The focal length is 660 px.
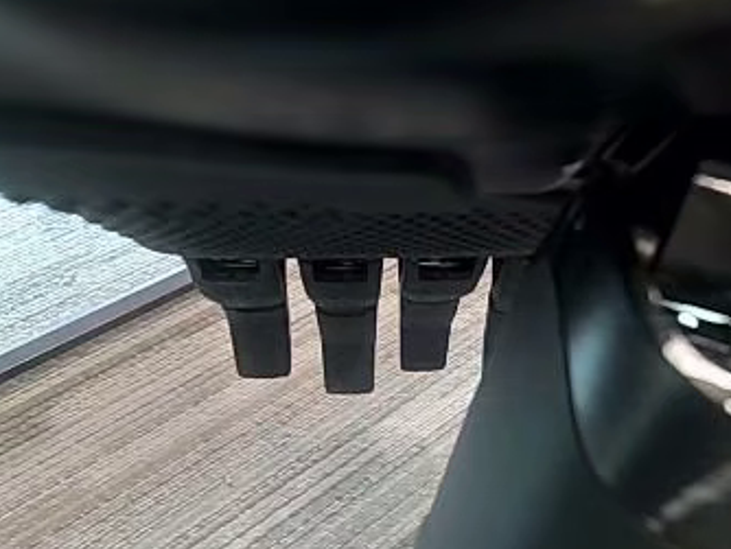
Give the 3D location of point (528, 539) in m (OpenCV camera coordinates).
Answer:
(0.018, 0.030, 0.071)

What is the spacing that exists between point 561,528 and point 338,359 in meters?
0.104

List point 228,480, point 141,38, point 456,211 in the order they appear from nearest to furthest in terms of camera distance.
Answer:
point 141,38
point 456,211
point 228,480

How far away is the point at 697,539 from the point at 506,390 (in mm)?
26

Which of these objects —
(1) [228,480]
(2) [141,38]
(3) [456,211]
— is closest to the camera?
(2) [141,38]

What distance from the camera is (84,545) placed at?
0.540 m

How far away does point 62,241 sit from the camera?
652 mm

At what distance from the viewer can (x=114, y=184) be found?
70mm

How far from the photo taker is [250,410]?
0.599m

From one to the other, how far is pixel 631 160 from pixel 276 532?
56.0cm

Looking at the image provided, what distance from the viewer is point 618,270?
6.4 centimetres

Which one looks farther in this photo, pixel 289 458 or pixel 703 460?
pixel 289 458

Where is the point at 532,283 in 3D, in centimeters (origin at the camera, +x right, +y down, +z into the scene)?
(2.0, 0.1, 7.7)

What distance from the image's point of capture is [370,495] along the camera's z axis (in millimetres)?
584

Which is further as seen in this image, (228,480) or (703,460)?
(228,480)

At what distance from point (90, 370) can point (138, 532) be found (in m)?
0.146

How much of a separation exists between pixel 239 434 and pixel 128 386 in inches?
4.17

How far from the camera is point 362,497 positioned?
0.582 metres

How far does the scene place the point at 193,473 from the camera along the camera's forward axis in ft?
1.882

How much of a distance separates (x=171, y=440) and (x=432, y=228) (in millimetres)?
551

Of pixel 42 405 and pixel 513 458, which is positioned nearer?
pixel 513 458

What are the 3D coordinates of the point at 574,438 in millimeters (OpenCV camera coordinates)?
(21, 16, 64)

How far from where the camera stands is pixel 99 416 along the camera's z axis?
58.0 centimetres
